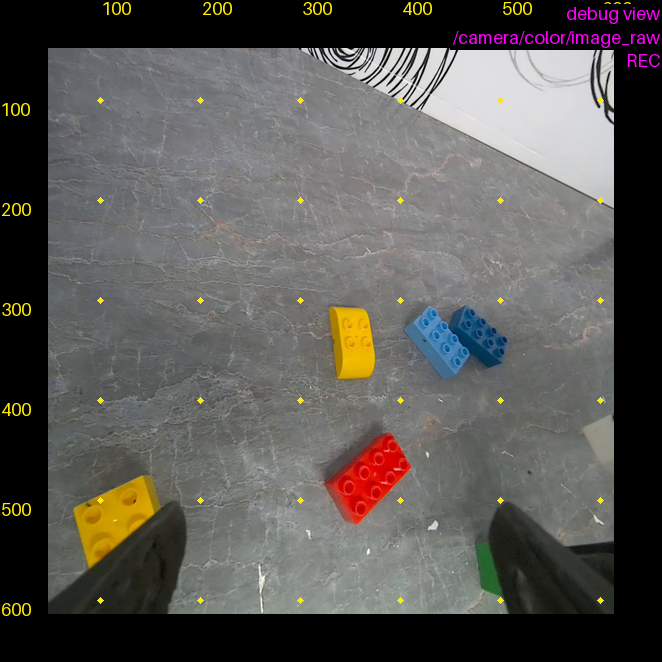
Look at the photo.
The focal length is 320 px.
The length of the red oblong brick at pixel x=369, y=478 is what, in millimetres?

Around 66 mm long.

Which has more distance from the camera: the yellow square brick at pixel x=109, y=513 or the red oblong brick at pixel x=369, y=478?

The red oblong brick is farther.

